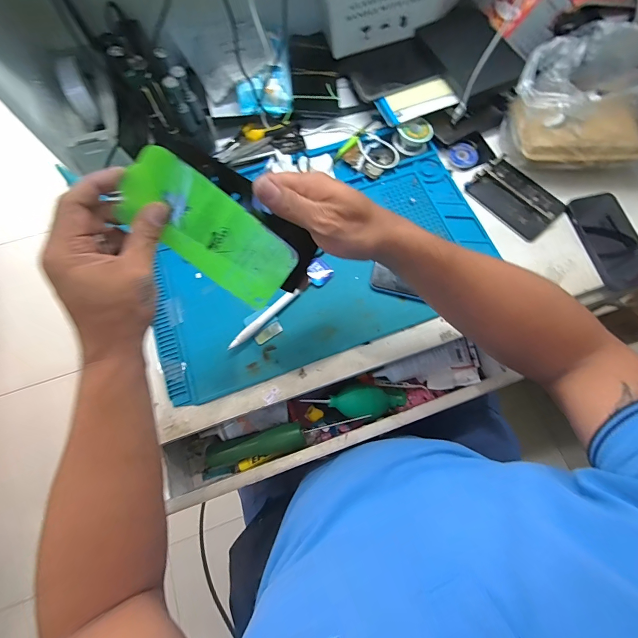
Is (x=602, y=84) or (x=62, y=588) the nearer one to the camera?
(x=62, y=588)

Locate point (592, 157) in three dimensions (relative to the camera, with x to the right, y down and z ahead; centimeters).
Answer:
(39.8, -23.5, 47.4)

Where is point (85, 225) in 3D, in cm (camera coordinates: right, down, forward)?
(-18.4, -7.4, 28.0)

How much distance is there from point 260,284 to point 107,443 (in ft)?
0.625

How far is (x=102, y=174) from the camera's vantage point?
0.284m

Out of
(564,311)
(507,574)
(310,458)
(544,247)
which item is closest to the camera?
(507,574)

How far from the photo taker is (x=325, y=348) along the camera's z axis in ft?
1.479

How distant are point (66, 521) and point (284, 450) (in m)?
0.237

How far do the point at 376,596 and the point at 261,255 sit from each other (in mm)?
270

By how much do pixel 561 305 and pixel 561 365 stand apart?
2.61 inches

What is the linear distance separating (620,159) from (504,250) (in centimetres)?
21.0

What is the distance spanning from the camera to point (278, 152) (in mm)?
528

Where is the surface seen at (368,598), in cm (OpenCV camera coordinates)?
(3.2, 17.8, 22.4)

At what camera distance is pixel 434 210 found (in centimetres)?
50.5

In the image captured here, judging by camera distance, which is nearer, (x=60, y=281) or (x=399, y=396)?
(x=60, y=281)

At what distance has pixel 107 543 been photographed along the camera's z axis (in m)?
0.309

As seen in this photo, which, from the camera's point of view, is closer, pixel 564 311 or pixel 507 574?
pixel 507 574

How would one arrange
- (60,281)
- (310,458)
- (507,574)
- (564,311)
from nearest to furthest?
(507,574) < (60,281) < (564,311) < (310,458)

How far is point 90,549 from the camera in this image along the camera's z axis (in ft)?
0.993

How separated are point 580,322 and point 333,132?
1.512 ft

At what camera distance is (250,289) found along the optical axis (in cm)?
33.3

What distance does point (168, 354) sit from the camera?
451 millimetres

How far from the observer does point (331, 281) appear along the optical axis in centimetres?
47.5
